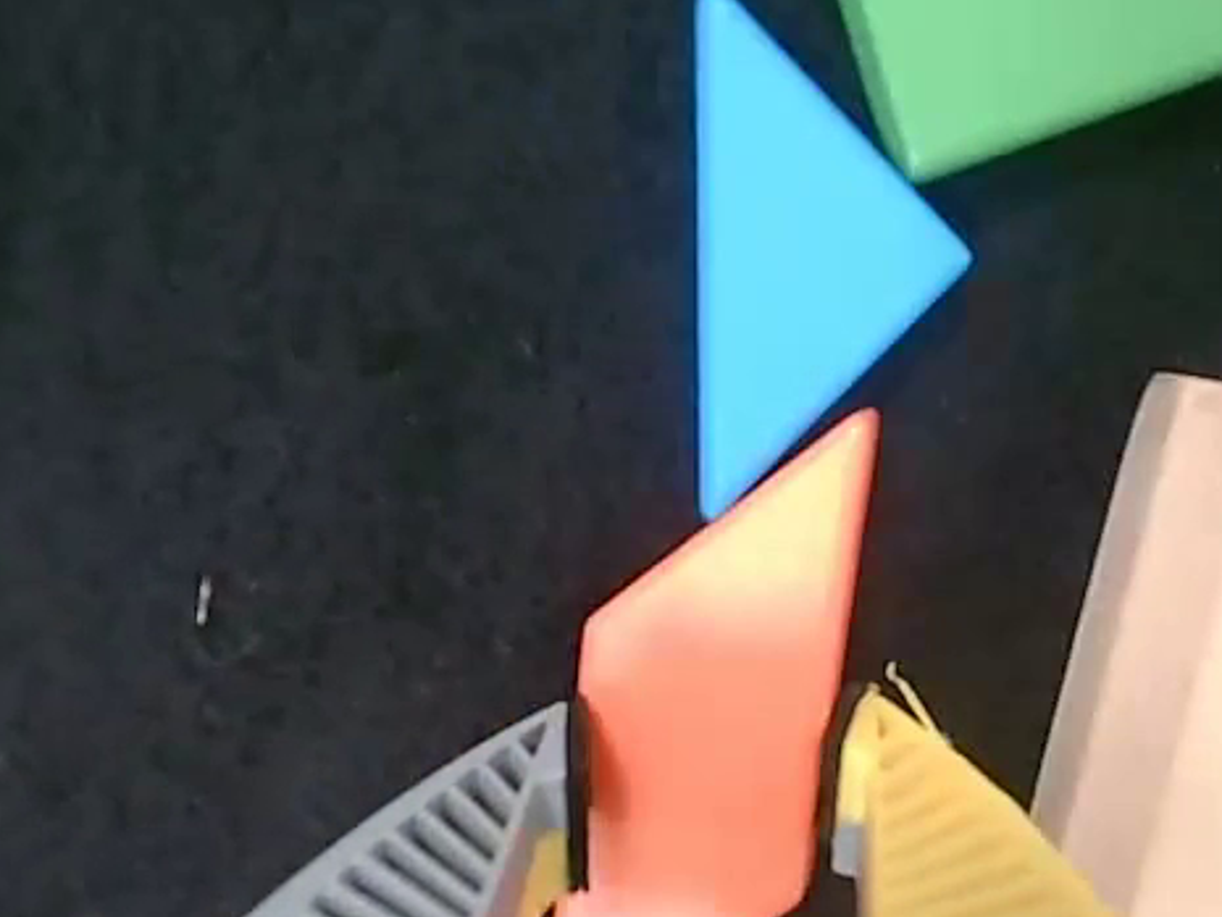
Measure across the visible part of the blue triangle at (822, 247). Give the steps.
Real size: about 2.3 cm
Opposite edges: (698, 248), (966, 246)
Apparent size = sqrt((966 - 698)^2 + (248 - 246)^2) = 268 px
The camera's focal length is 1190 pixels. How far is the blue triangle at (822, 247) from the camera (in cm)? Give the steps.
Depth = focal length * real size / apparent size = 1190 * 2.3 / 268 = 10.2 cm
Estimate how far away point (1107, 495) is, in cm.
11.6
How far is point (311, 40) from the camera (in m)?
0.105
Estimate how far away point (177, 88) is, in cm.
10.6
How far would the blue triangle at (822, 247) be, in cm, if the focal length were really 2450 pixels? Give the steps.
Depth = focal length * real size / apparent size = 2450 * 2.3 / 268 = 21.0 cm
